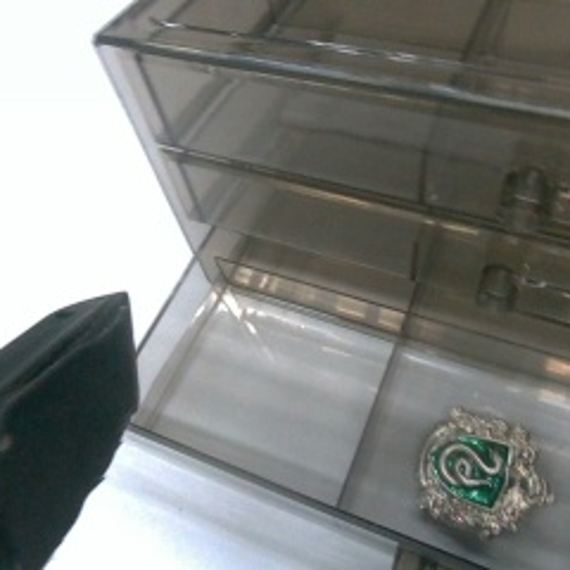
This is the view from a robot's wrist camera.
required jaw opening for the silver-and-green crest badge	4.0 centimetres.
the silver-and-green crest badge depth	15.2 centimetres.
